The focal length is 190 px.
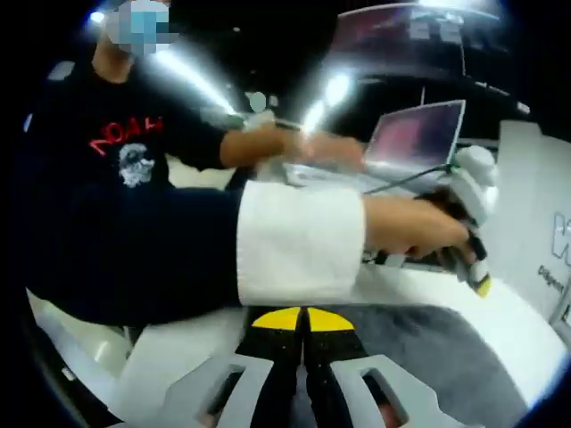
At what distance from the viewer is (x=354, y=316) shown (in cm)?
20.0

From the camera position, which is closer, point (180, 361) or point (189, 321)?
point (180, 361)

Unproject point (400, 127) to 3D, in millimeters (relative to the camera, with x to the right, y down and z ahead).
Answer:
(274, -249, 403)

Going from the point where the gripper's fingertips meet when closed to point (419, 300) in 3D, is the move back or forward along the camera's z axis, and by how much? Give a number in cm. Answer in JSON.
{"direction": "forward", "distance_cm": 13.0}

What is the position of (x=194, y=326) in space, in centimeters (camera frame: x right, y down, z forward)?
(-9.1, 9.5, 13.2)

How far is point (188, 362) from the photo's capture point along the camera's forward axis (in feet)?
0.315

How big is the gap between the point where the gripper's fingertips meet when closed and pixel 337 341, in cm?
5.6

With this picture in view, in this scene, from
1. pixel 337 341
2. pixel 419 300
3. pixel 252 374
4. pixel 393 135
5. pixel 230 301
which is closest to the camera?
pixel 252 374

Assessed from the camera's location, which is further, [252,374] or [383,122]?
[383,122]

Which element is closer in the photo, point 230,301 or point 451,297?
point 230,301

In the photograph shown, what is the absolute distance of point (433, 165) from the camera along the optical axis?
274 millimetres

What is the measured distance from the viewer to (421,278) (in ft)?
1.135

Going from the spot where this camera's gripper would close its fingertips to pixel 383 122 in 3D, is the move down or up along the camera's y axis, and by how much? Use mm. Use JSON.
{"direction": "up", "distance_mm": 367}

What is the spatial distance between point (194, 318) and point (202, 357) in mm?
43

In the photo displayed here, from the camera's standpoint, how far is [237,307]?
17.5cm

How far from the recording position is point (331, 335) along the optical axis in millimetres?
77

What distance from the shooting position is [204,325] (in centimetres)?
13.8

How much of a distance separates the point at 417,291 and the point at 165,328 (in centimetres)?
39.1

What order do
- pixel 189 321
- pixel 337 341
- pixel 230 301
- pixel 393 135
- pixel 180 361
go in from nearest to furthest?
pixel 337 341 → pixel 180 361 → pixel 189 321 → pixel 230 301 → pixel 393 135

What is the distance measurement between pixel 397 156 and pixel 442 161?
0.150 meters

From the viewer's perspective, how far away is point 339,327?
84mm

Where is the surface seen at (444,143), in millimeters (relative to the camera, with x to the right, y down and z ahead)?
(274, -144, 249)

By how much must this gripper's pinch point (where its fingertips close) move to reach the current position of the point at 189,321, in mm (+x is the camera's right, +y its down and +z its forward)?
(-109, 37, 8)

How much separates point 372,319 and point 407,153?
354mm

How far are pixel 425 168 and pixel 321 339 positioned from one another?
0.359 meters

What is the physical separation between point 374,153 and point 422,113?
8.02 inches

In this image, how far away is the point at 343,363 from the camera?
0.185 ft
